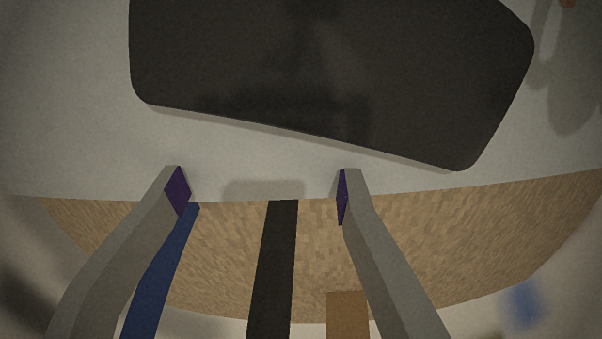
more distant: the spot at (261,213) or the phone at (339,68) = The spot at (261,213)
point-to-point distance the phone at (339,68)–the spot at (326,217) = 1.57 metres
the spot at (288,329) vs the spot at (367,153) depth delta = 0.30 metres
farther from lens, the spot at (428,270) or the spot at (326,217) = The spot at (428,270)
